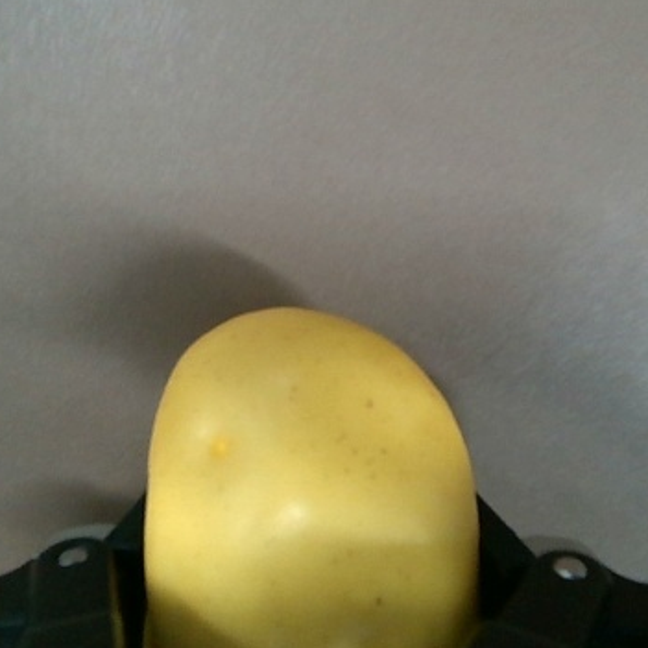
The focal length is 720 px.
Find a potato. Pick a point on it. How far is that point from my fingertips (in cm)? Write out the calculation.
Where the fingertips would meet: pixel (318, 522), depth ≈ 16.4 cm
Potato: pixel (311, 510), depth ≈ 10.5 cm
Ahead = object depth - fingertip depth = 10.5 - 16.4 = -5.9 cm
Right of the fingertips ≈ 0.3 cm
Down from the fingertips ≈ -2.4 cm
Distance = √(ahead² + right² + down²) = √((-5.9)² + 0.3² + (-2.4)²) = 6.4 cm
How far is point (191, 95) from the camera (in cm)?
14.2
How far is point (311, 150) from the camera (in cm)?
14.6
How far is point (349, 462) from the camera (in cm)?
10.9
